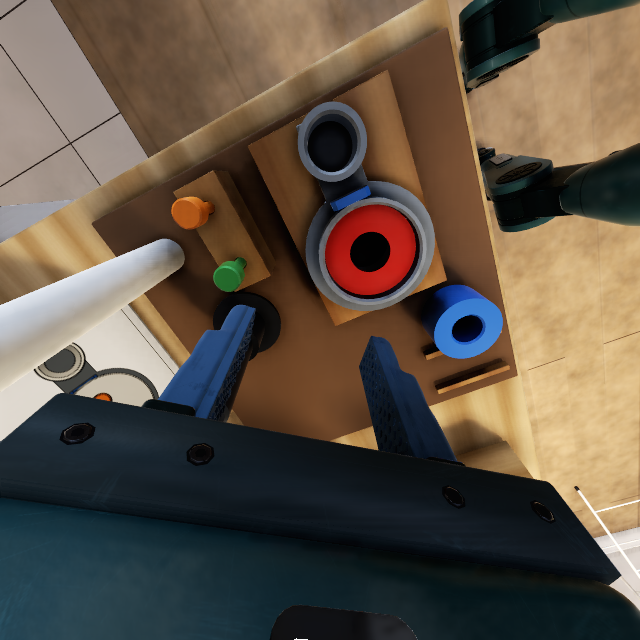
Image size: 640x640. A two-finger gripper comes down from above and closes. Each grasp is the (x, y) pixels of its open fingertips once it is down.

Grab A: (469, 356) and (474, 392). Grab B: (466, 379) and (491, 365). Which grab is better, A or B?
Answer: A

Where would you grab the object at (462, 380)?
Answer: [[467, 364], [473, 386]]

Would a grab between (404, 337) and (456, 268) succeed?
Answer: No

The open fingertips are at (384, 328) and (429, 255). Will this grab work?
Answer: No

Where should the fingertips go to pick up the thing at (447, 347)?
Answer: [[420, 345], [492, 285]]

